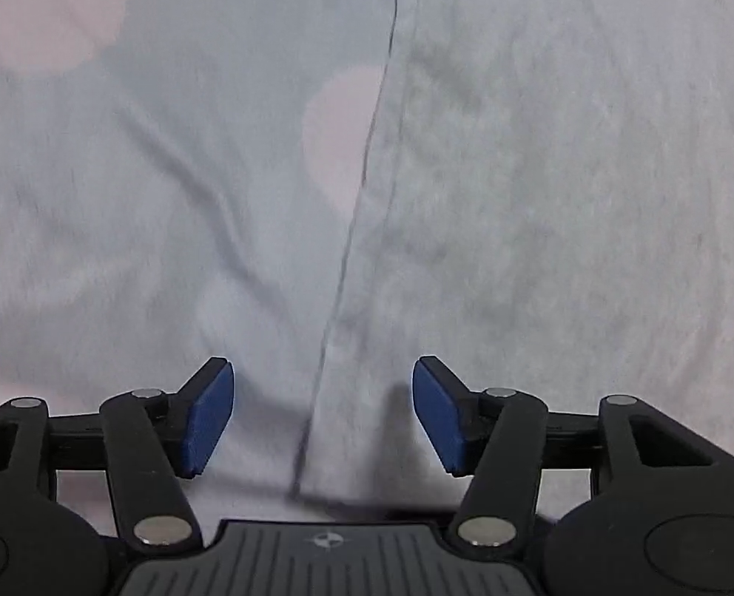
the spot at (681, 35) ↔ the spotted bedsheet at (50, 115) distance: 14 inches.
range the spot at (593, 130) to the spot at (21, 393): 10 inches.
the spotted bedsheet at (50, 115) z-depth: 6 inches.
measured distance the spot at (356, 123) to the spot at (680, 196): 7 inches.
